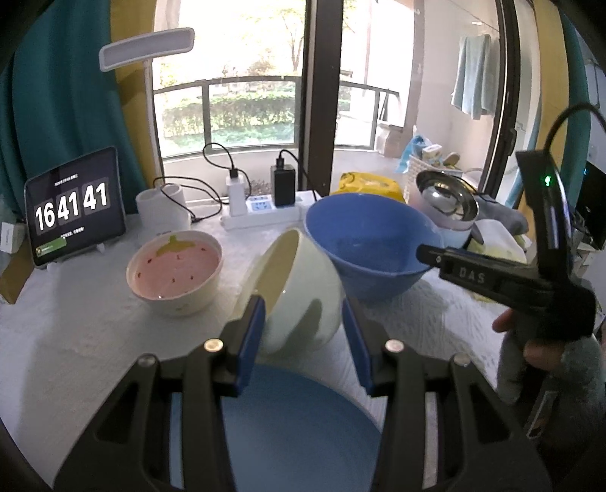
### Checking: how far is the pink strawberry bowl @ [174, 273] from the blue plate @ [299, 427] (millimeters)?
239 mm

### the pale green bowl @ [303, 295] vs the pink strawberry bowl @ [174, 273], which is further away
the pink strawberry bowl

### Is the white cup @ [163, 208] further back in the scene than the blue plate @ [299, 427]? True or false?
true

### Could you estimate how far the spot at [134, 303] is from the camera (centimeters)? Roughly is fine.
24 cm

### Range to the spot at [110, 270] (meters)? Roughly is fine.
0.27 m

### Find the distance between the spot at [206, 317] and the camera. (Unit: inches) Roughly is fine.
9 in

